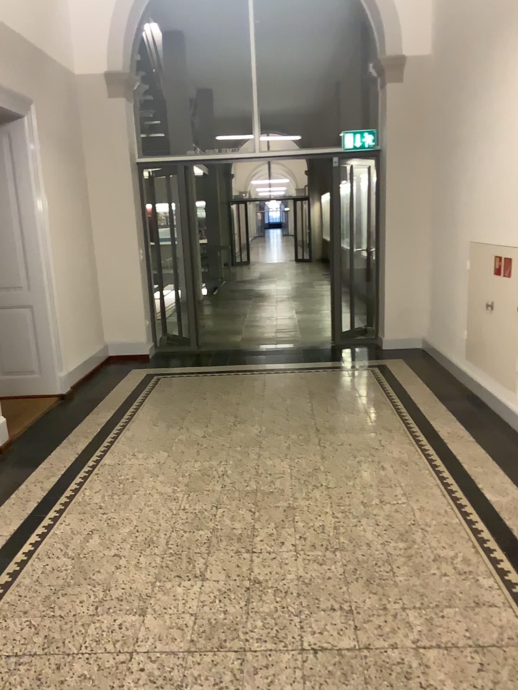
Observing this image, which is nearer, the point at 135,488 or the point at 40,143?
the point at 135,488

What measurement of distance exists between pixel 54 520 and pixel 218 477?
92 cm

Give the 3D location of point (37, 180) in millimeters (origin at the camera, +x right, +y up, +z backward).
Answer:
(-1837, 1310, -4766)

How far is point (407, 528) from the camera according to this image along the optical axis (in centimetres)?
271

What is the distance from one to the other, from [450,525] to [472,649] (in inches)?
31.2

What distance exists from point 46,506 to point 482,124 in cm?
396

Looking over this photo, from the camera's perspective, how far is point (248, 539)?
2.68m

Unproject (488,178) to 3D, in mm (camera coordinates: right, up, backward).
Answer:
(1726, 1196, -4277)

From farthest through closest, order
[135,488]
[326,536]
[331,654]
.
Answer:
[135,488], [326,536], [331,654]

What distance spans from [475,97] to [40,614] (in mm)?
4404

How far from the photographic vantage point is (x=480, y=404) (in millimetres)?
4441

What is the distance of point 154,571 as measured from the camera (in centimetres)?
246

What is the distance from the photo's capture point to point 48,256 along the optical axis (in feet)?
16.0

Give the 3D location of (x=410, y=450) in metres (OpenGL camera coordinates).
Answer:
(0.96, -0.71, -3.59)

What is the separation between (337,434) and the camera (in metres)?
3.92

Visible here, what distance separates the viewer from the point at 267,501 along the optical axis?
3.03 meters

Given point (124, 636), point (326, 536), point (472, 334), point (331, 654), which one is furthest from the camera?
point (472, 334)

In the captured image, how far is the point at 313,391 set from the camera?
192 inches

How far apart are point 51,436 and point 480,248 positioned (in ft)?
11.7

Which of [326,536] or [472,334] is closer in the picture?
[326,536]

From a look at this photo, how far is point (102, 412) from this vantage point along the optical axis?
454 cm

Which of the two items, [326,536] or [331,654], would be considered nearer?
[331,654]

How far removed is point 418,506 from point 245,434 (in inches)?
56.3
